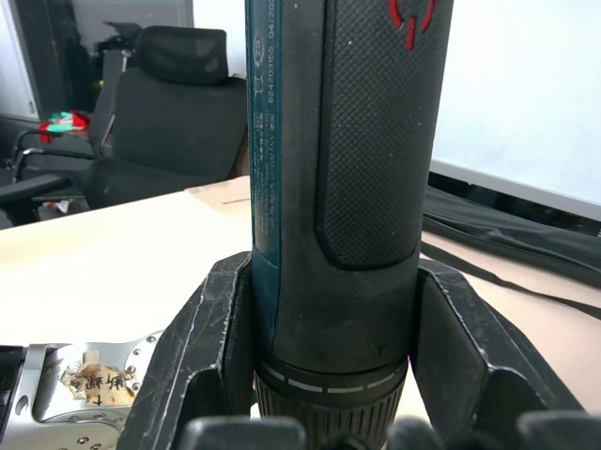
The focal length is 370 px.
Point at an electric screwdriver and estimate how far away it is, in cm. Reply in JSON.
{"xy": [345, 72], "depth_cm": 5.7}
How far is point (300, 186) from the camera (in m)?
0.063
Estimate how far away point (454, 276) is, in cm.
7.7
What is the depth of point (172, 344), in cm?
6.1
